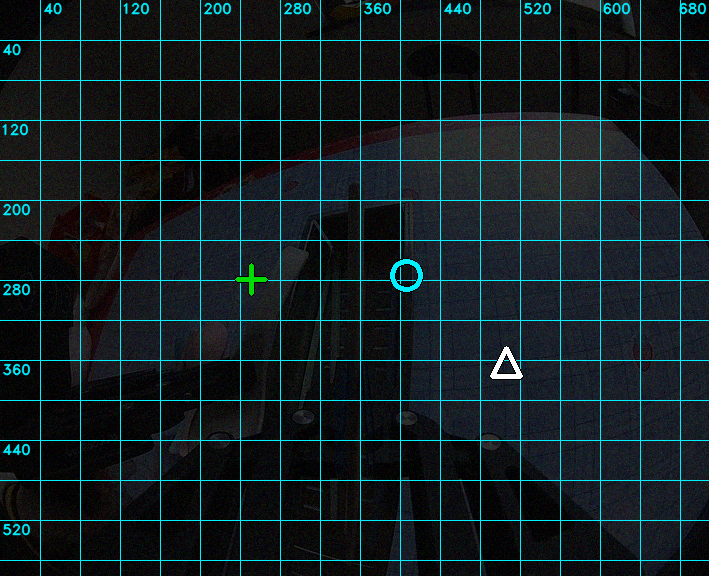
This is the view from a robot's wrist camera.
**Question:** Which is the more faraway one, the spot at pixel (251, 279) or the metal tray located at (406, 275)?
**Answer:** The spot at pixel (251, 279).

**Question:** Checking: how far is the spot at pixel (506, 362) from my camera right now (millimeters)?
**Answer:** Approx. 157 mm.

